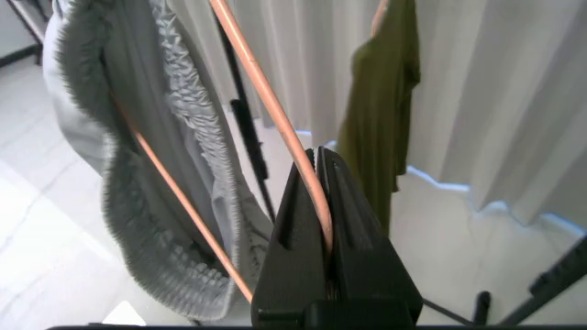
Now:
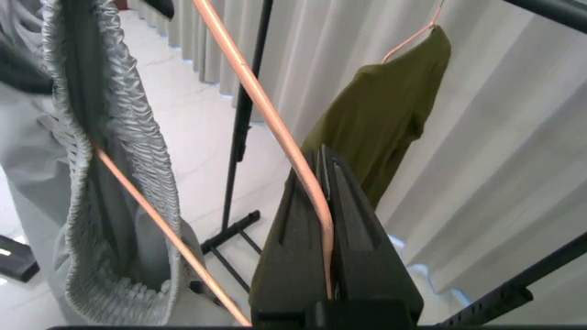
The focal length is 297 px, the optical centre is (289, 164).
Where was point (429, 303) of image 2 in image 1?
[521, 239]
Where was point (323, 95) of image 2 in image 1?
[324, 73]
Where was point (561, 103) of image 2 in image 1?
out of view
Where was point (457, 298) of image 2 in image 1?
[551, 221]
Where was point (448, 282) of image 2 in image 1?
[534, 211]
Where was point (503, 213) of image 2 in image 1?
[572, 116]
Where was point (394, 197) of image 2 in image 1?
[439, 144]
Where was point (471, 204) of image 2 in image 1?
[529, 121]
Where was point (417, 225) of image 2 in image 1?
[476, 164]
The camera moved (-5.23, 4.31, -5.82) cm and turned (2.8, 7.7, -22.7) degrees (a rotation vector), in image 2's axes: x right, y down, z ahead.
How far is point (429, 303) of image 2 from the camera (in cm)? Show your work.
Match in image 1: (521, 239)
Lens distortion: too large to triangulate
Estimated depth ~ 129.4 cm
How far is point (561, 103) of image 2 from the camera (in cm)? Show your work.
Match in image 1: out of view, so can't triangulate
Estimated depth ~ 82.3 cm
